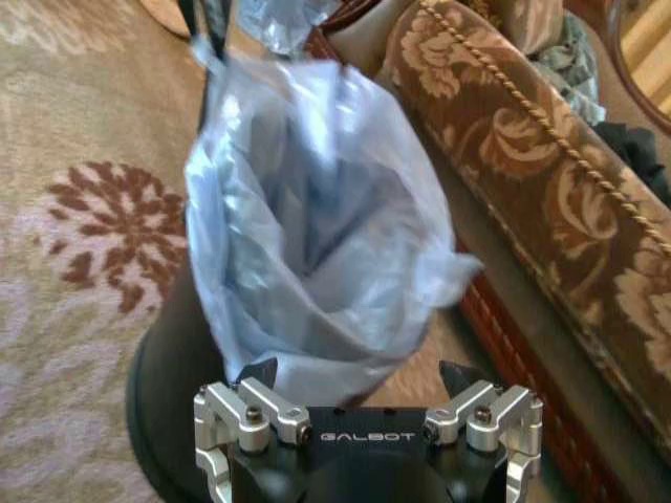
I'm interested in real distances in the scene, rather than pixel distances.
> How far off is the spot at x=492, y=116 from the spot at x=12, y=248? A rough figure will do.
My estimate is 801 millimetres.
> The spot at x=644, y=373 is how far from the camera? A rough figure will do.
Maybe 574 millimetres.
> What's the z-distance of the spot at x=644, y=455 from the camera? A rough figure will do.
I'd say 647 millimetres.
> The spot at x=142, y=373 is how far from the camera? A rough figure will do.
It's 347 millimetres away.
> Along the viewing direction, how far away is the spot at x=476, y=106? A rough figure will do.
Estimated at 742 millimetres.
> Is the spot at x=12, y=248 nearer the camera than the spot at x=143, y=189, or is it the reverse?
That's the spot at x=12, y=248.
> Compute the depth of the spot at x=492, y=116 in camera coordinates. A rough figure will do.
About 725 millimetres.
